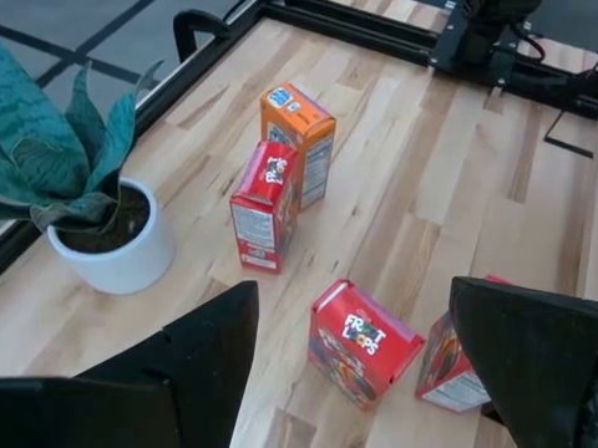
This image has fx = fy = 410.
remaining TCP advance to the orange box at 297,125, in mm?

Looks like 304 millimeters.

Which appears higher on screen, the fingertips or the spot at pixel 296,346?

The fingertips are higher in the picture.

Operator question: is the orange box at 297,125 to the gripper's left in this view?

Yes.

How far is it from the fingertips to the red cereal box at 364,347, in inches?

roughly 7.1 inches

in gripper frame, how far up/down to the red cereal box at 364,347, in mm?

The gripper should go 117 millimeters down.

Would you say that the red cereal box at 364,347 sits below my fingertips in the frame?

Yes.

